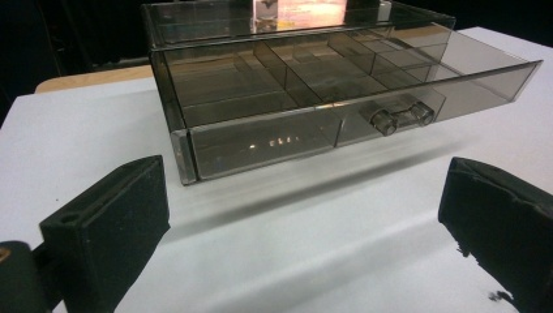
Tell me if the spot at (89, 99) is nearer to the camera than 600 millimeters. Yes
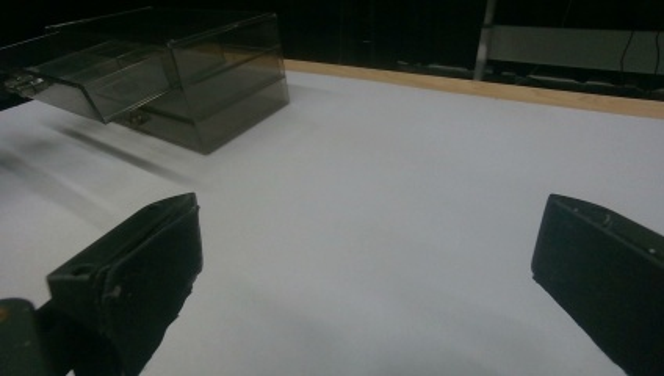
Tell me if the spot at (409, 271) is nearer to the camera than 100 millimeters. No
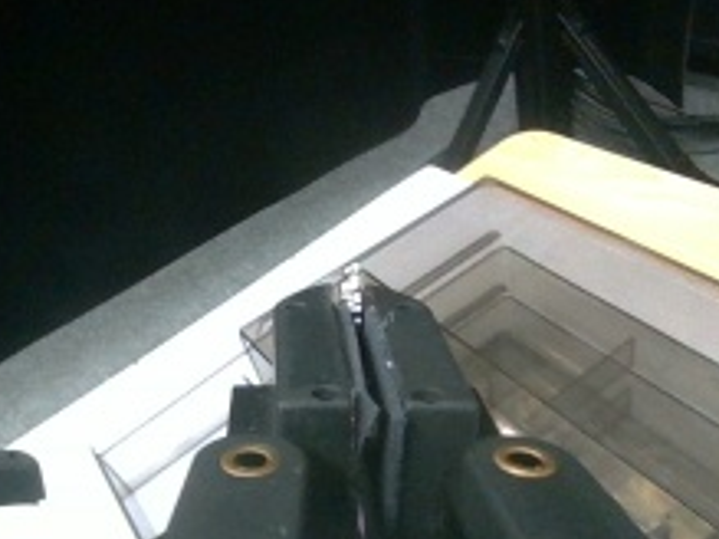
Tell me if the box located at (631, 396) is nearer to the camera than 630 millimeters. Yes
